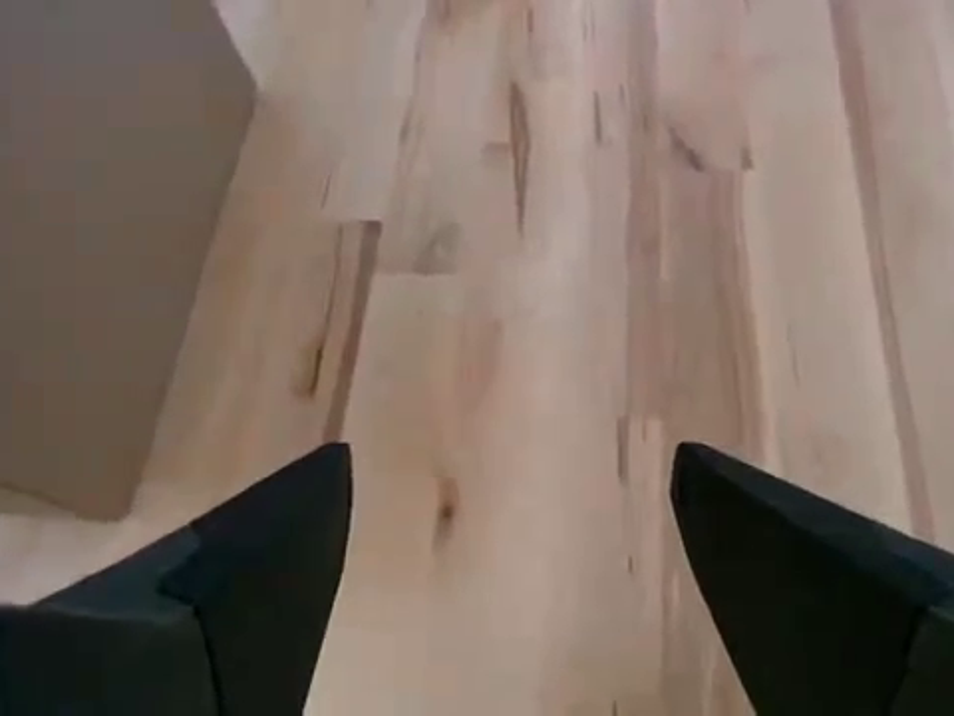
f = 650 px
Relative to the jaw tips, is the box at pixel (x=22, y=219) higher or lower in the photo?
Higher

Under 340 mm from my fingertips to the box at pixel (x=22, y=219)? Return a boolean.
True

